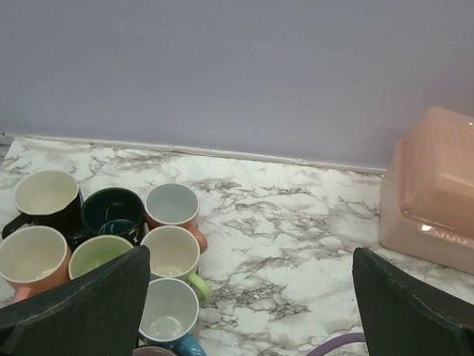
How far should the hand move laterally to line up with the blue mug at (169, 317)?
Answer: left: 0.125 metres
how much further does the gripper need to advance to be level with the blue mug at (169, 317)
Answer: ~0.123 metres
